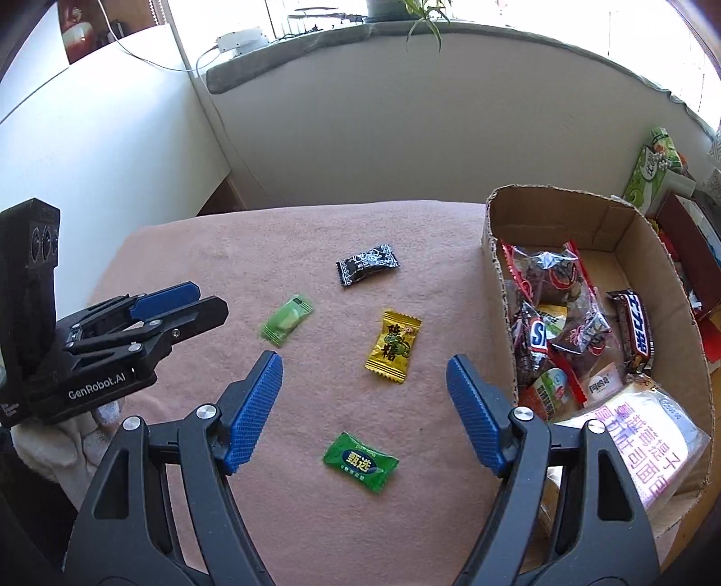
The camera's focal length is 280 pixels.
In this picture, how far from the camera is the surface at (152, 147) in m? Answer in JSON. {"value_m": 0.428}
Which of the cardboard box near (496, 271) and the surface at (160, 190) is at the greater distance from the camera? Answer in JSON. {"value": "surface at (160, 190)"}
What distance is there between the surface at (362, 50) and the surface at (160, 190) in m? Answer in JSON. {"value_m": 0.531}
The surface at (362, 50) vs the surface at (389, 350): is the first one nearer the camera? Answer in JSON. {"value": false}
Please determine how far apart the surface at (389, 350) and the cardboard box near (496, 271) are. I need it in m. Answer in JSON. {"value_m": 0.088}
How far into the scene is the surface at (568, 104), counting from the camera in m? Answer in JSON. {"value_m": 0.396}
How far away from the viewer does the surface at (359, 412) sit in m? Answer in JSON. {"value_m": 0.171}
